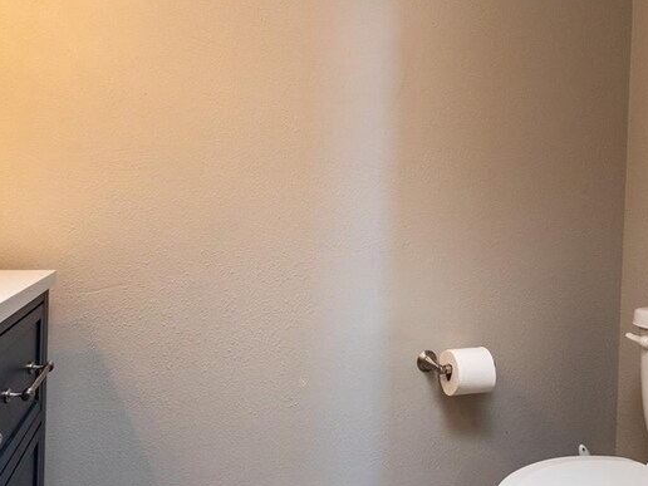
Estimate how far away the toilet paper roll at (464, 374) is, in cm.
143.6
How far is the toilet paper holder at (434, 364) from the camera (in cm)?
148.8
